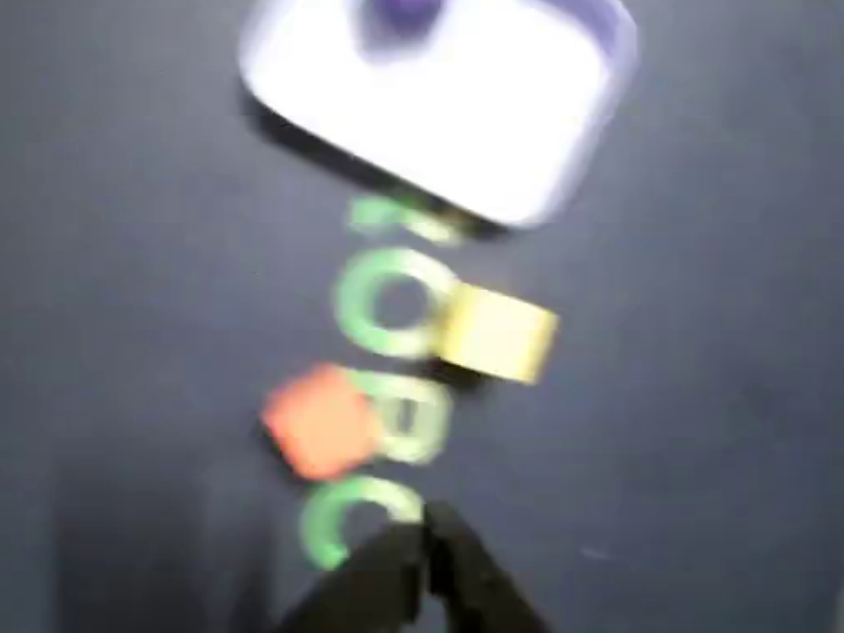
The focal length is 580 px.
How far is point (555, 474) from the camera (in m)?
0.22
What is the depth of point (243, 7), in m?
0.19
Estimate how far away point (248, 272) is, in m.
0.21
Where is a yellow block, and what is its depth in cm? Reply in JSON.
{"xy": [498, 335], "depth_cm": 18.4}
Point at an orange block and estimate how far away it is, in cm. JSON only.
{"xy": [322, 422], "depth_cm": 18.9}
